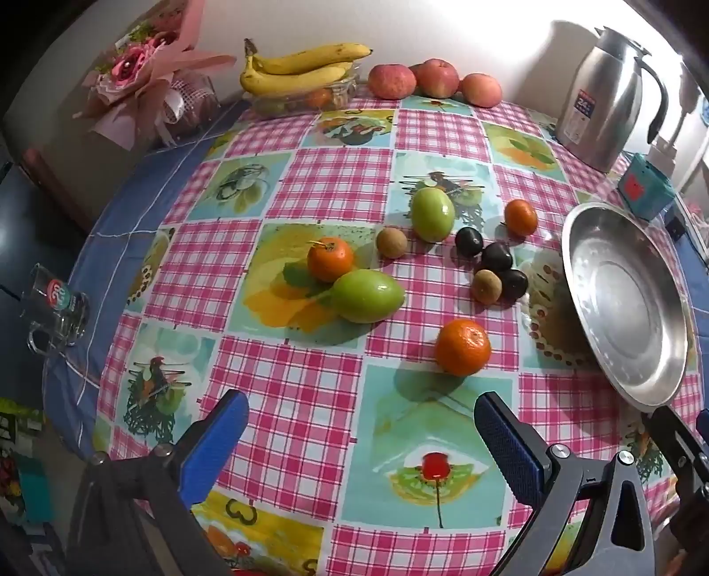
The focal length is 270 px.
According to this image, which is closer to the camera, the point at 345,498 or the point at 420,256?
the point at 345,498

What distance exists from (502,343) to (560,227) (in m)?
0.16

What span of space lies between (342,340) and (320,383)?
3.6cm

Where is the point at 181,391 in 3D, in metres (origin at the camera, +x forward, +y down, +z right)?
(0.191, 0.069, -0.153)

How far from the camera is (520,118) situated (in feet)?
1.06

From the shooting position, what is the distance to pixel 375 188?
26.2 centimetres

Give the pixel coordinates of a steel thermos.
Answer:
(607, 93)

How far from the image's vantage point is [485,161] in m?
0.27

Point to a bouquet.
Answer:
(138, 67)

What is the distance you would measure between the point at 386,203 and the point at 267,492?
0.27 m

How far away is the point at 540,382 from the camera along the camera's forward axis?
0.579 ft

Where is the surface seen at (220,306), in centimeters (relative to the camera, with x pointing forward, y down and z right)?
(22.3, -0.5, -12.5)

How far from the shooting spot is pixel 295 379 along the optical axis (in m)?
0.19

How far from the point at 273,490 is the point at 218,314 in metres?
0.15

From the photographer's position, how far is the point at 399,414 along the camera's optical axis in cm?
17.7

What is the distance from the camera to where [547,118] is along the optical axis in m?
0.33

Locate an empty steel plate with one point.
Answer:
(629, 306)

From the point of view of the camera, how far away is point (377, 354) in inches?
7.74

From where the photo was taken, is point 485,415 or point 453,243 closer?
point 485,415

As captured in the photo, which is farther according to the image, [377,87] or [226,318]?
[377,87]
